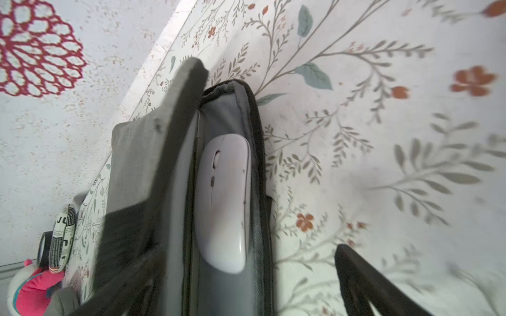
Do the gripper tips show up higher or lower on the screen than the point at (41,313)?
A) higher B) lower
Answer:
A)
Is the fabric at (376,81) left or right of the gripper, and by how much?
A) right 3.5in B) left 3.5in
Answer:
A)
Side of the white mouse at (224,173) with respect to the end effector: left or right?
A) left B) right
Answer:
A)
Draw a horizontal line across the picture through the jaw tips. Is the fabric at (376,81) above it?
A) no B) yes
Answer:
B)
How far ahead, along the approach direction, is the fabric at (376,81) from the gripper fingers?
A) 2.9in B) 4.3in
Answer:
A)
